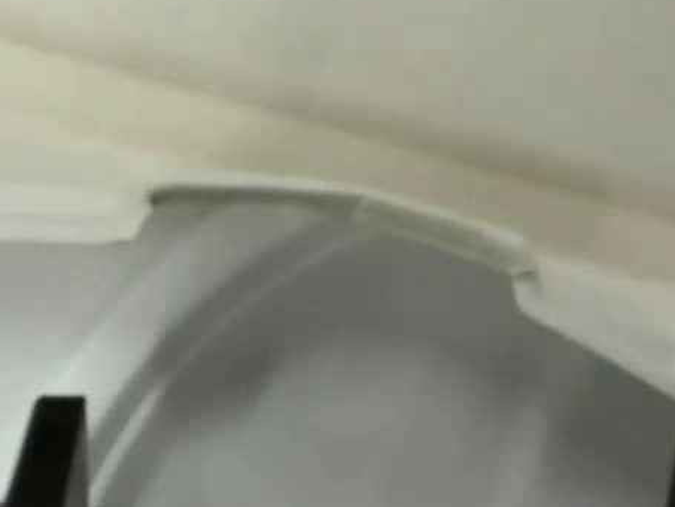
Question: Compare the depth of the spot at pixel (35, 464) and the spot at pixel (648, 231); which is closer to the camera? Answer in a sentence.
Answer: Out of the spot at pixel (35, 464) and the spot at pixel (648, 231), closest to the camera is the spot at pixel (35, 464).

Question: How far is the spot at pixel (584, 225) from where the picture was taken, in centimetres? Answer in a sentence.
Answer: The estimated depth of the spot at pixel (584, 225) from the camera is 20.3 cm.

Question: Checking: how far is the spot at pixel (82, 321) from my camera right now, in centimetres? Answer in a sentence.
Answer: The depth at the spot at pixel (82, 321) is 19.4 cm.

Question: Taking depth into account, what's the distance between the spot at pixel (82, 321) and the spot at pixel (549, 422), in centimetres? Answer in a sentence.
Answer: Taking depth into account, the spot at pixel (82, 321) and the spot at pixel (549, 422) are 9.0 cm apart.

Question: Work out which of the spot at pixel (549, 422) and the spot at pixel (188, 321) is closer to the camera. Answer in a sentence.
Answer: Of the two, the spot at pixel (549, 422) and the spot at pixel (188, 321), the one nearest the camera is the spot at pixel (188, 321).

